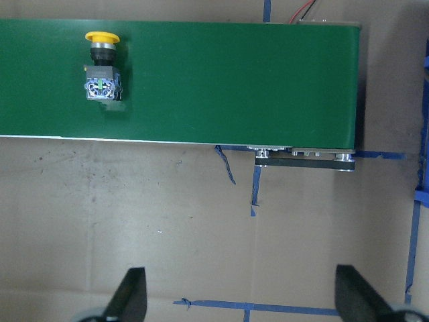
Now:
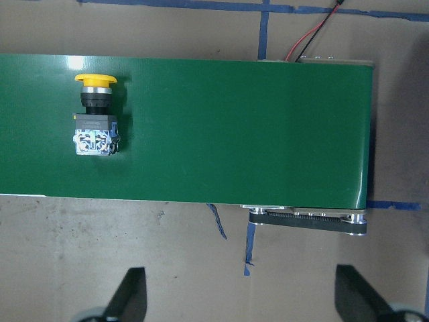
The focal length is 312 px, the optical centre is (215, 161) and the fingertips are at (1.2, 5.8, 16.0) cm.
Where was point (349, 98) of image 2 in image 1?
[339, 55]
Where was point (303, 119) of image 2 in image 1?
[299, 71]
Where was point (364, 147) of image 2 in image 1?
[353, 96]
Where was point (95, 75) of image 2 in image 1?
[102, 32]
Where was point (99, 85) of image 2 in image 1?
[105, 41]
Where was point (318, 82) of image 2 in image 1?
[313, 41]
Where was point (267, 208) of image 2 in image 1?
[269, 151]
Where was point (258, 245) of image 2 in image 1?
[263, 190]
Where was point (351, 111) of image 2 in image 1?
[341, 65]
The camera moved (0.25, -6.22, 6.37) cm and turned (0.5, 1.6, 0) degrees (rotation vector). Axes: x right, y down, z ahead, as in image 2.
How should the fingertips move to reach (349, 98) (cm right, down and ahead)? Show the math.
Same point in image 1: (339, 55)
Lens distortion: small
Without the rotation = (339, 55) rotated by (-0.5, -1.6, 0) degrees = (329, 59)
Shift in y = 59 − 98 = -39 px
Pixels from centre = 59 − 161 = -102 px
Depth = (focal length × move down − pixels from centre × move ahead) / shift = (312 × (-6.22) − (-102) × 6.37) / (-39) = (-1940.64 − (-649.74)) / (-39) = -1290.9 / (-39) = 33.1 cm
Right of the camera = (x − centre x) × depth / focal length = (349 − 215) × 33.1 / 312 = 14.2 cm
Down from the camera = (y − centre y) × depth / focal length = (98 − 161) × 33.1 / 312 = -6.7 cm
Offset = (right, down, depth) − fingertips = (14.2, -6.7, 33.1) − (1.2, 5.8, 16.0) = (13.0, -12.5, 17.1) cm
Between the fingers? no
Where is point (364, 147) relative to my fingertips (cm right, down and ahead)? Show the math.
Same point in image 1: (353, 96)
Lens distortion: small
Without the rotation = (353, 96) rotated by (-0.5, -1.6, 0) degrees = (342, 100)
Shift in y = 100 − 147 = -47 px
Pixels from centre = 100 − 161 = -61 px
Depth = (focal length × move down − pixels from centre × move ahead) / shift = (312 × (-6.22) − (-61) × 6.37) / (-47) = (-1940.64 − (-388.57)) / (-47) = -1552.07 / (-47) = 33.0 cm
Right of the camera = (x − centre x) × depth / focal length = (364 − 215) × 33.0 / 312 = 15.8 cm
Down from the camera = (y − centre y) × depth / focal length = (147 − 161) × 33.0 / 312 = -1.5 cm
Offset = (right, down, depth) − fingertips = (15.8, -1.5, 33.0) − (1.2, 5.8, 16.0) = (14.6, -7.3, 17.0) cm
Between the fingers? no
